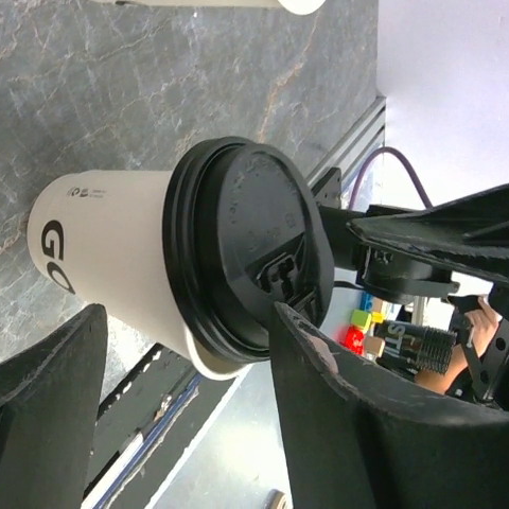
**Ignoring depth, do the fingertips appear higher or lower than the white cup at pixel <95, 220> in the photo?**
lower

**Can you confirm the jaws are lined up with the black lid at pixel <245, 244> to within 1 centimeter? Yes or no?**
no

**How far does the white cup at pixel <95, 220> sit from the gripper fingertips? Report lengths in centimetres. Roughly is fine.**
6 centimeters

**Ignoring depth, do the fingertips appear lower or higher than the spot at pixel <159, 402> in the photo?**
higher

